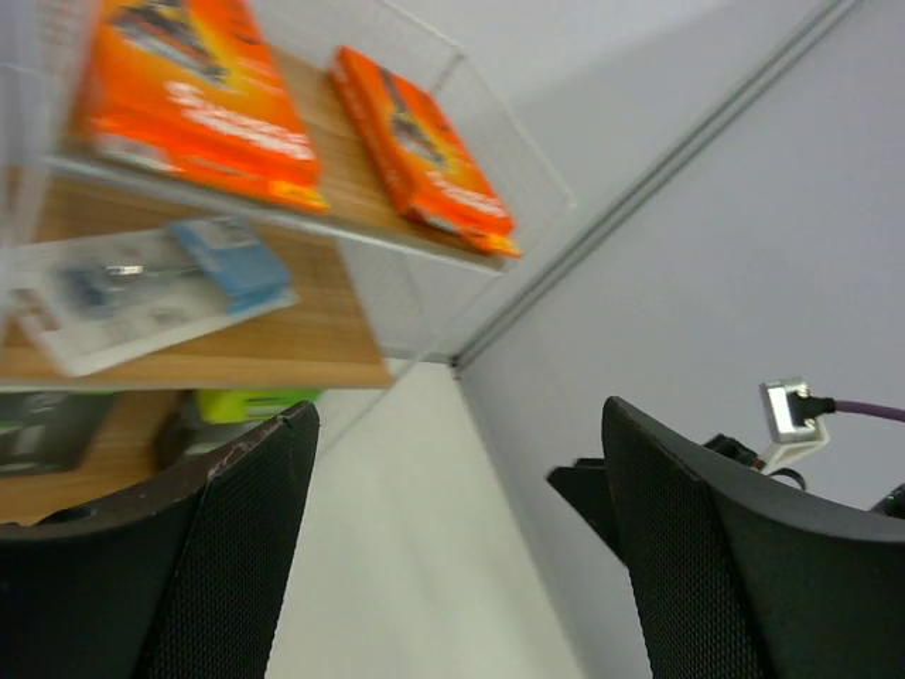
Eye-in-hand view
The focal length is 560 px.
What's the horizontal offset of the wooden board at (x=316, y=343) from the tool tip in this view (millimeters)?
left: 123
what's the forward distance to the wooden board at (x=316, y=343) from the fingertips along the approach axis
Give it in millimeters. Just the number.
223
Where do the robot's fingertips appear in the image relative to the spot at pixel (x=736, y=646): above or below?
above
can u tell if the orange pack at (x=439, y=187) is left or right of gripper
left
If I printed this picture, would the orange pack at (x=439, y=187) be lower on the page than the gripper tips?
no
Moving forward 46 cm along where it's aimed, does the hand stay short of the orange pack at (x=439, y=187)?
no
